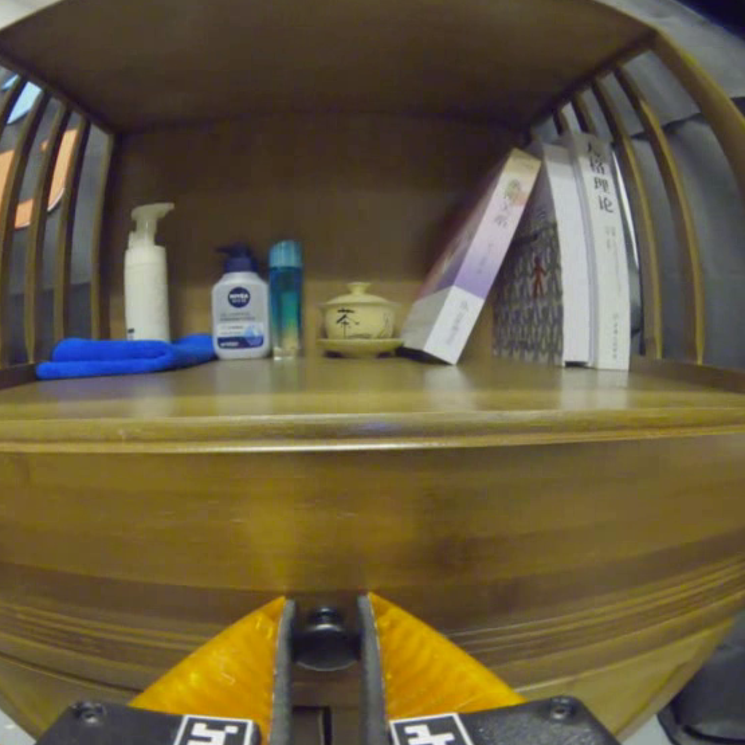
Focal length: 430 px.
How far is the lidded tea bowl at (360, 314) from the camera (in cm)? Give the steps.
Actual span ~ 7.2 cm
Edges: (322, 318), (397, 321)
Apparent span = sqrt((397 - 322)**2 + (321 - 318)**2) = 75 px
Depth = focal length * actual span / apparent span = 430 * 7.2 / 75 = 41.3 cm
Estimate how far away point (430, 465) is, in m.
0.13
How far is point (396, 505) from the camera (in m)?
0.13
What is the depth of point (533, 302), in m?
0.35
